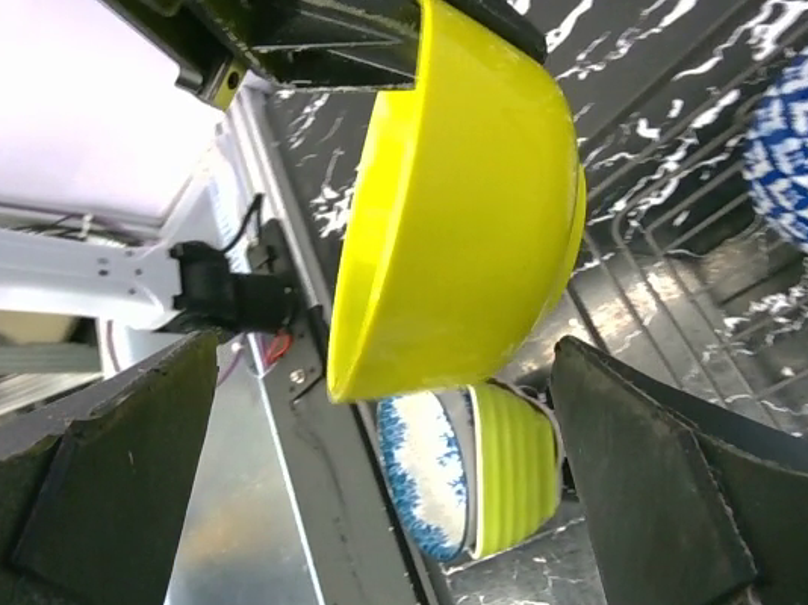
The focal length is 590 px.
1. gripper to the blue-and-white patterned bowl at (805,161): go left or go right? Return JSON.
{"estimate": "right"}
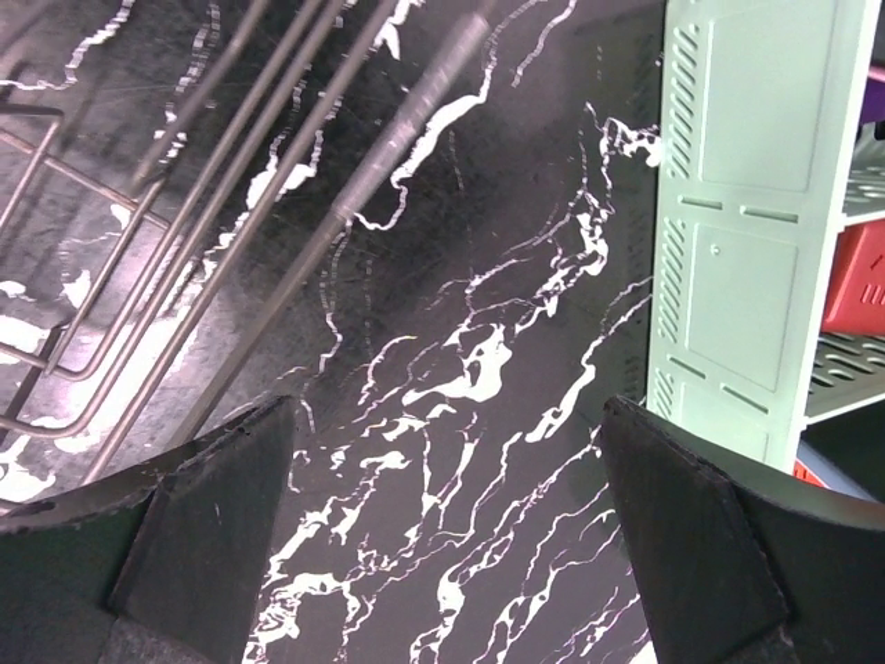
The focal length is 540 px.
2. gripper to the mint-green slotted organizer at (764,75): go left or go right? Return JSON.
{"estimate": "right"}
